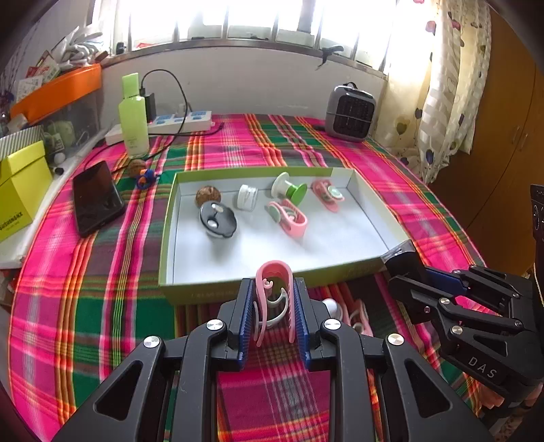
the spot at pixel column 215, row 156 distance from viewpoint (cm) = 32
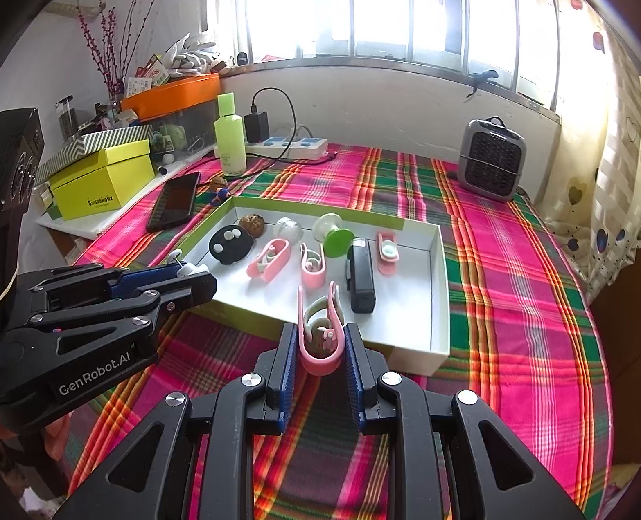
the spot at pixel column 401, row 144 distance from viewpoint (cm) = 57
